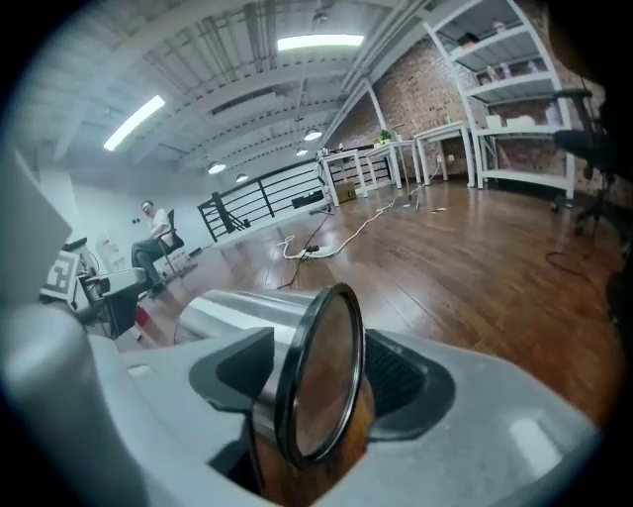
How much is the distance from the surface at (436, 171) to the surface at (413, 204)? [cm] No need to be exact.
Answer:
That's roughly 182 cm.
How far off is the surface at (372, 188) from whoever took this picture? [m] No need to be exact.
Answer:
The depth is 2.94 m.
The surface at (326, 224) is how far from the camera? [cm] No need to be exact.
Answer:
Roughly 143 cm.
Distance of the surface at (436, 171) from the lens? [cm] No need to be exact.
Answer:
201 cm.
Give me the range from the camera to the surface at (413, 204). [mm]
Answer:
It's about 1131 mm away.
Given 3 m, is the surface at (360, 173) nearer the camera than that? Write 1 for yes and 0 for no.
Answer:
1
